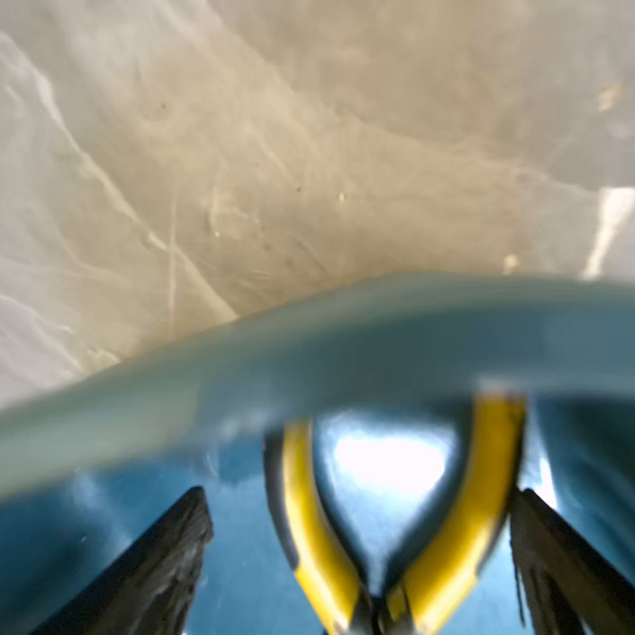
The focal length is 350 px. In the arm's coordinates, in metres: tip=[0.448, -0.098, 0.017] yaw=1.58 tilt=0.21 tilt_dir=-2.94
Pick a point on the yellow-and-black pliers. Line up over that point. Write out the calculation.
Yellow-and-black pliers: pixel (434, 585)
Going straight down, the gripper lands at: (355, 486)
Offset right in the image ≈ 0.020 m
Offset up in the image ≈ -0.011 m
Image right, in the arm's axes = (cos(yaw), sin(yaw)) = (cos(1.58), sin(1.58)) = (-0.009, 1.000)
Image up, in the arm's axes = (-sin(yaw), cos(yaw)) = (-1.000, -0.009)
Move = offset right * image right + offset up * image up = 0.020 * (-0.009, 1.000) + (-0.011) * (-1.000, -0.009) = (0.011, 0.020) m
New position = tip + move = (0.448, -0.098) + (0.011, 0.020) = (0.459, -0.078) m
Distance to move = sqrt(0.011^2 + 0.020^2) = 0.023 m
Lined up already (within 0.02 m)? 0.023 >= 0.02, so no
